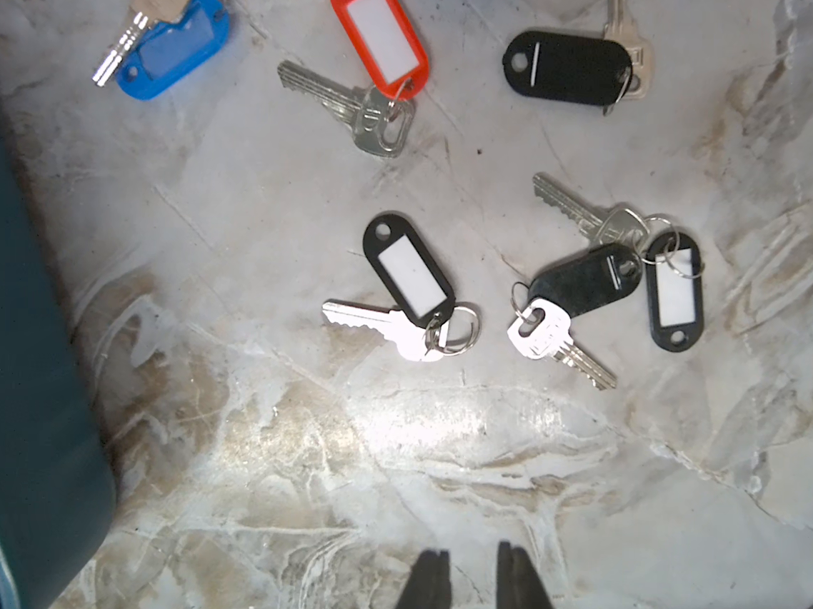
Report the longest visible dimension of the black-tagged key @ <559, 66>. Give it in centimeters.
approx. 4.8 cm
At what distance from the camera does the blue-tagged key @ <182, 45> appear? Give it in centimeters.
approx. 17.6 cm
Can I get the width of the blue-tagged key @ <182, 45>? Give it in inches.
approx. 0.8 in
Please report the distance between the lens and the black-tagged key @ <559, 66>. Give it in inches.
approx. 7.1 in
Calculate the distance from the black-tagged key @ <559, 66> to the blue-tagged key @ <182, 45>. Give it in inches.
approx. 5.4 in
